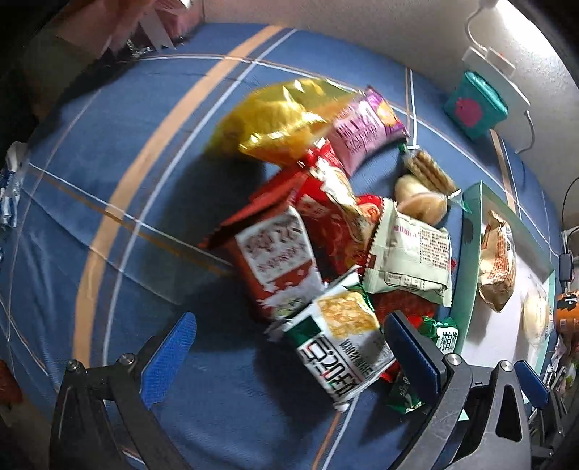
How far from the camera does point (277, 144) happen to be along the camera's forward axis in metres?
0.10

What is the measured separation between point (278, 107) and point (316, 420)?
0.668ft

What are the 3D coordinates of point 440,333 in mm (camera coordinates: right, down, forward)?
(101, 57, 114)

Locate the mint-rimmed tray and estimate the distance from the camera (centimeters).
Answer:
(466, 253), 15.8 centimeters

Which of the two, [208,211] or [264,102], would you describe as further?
[208,211]

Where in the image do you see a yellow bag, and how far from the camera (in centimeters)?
(278,119), 9.7 centimeters

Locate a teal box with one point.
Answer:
(474,105)

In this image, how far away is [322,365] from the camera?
0.11 m

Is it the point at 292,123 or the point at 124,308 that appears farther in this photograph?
the point at 124,308

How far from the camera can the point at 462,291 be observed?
0.486ft

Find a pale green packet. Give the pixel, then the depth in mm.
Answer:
(409,256), 132 mm

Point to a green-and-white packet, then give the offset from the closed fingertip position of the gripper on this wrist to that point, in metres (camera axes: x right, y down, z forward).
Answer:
(340, 343), offset (0.029, 0.019, -0.016)

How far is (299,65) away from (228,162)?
0.557 feet

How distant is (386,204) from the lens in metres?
0.14

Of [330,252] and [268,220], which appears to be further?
[330,252]

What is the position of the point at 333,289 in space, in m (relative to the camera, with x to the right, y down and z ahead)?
(0.026, 0.023, 0.124)

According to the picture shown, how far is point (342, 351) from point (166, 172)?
0.18 meters

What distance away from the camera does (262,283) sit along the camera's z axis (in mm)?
111

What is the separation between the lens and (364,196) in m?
0.14

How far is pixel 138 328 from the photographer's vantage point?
0.13m

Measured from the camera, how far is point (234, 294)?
143 mm

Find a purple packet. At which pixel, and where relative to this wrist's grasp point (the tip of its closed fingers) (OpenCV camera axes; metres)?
(362, 130), offset (0.056, -0.125, 0.016)

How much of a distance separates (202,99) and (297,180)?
0.16 m
